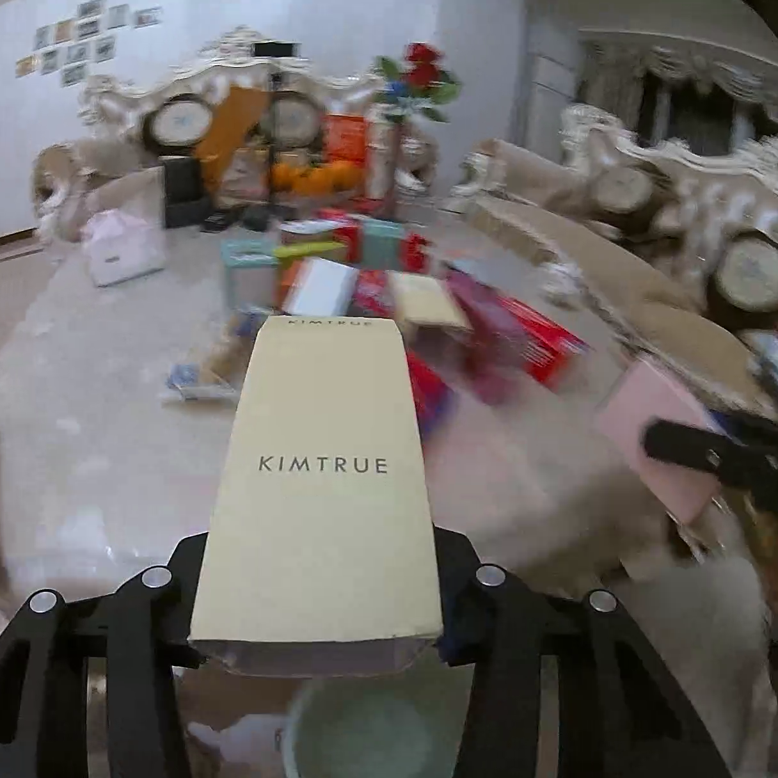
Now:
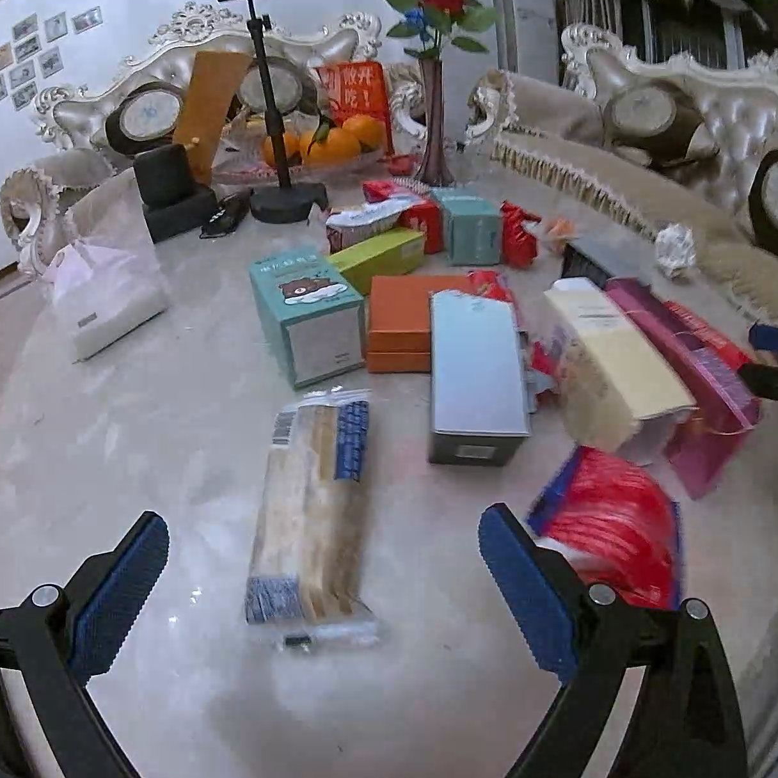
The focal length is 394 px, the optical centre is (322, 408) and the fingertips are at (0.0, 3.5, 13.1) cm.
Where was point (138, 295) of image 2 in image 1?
[150, 253]
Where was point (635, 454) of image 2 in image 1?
[424, 354]
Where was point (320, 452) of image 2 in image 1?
[231, 326]
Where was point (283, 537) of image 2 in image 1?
[198, 353]
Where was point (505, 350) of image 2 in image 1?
[337, 282]
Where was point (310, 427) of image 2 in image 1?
[230, 317]
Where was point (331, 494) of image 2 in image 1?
[229, 340]
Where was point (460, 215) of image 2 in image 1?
[370, 234]
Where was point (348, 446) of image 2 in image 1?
[246, 325]
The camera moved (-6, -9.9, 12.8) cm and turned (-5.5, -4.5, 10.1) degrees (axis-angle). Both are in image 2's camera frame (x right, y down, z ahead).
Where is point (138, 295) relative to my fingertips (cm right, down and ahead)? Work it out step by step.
Same point in image 1: (150, 253)
Lens distortion: too large to triangulate
Depth: about 29.0 cm
Right of the camera: about -15.1 cm
Down from the camera: about -9.3 cm
Offset = (right, down, depth) - fingertips = (-15.1, -9.3, 29.0) - (0.0, 3.5, 13.1) = (-15.1, -12.8, 15.9) cm
Is that point where the fingertips would close? no
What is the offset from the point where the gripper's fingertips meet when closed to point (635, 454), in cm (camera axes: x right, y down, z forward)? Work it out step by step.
Same point in image 1: (424, 354)
Lens distortion: too large to triangulate
Depth: about 13.7 cm
Right of the camera: about 14.3 cm
Down from the camera: about 2.1 cm
Offset = (right, down, depth) - fingertips = (14.3, 2.1, 13.7) - (0.0, 3.5, 13.1) = (14.3, -1.4, 0.6) cm
Is that point where the fingertips would close? no
